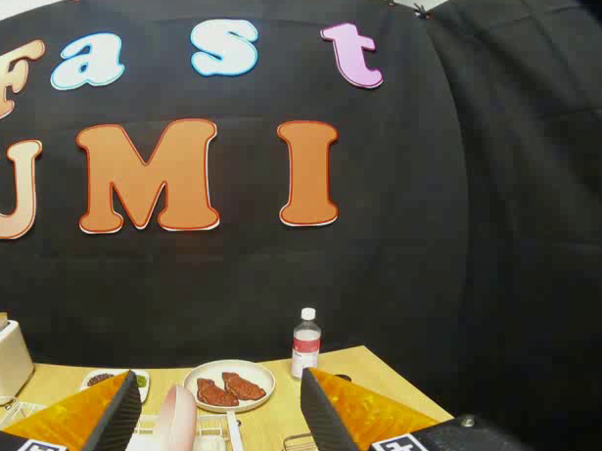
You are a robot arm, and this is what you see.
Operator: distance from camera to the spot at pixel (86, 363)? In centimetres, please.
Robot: 64.4
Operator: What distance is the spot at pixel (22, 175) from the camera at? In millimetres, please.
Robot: 573
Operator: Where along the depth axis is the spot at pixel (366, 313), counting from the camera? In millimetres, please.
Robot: 867
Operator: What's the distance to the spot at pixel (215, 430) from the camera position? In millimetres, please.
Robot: 418
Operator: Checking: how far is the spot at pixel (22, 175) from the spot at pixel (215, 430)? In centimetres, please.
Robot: 81.1
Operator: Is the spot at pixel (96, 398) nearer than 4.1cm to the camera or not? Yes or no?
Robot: no
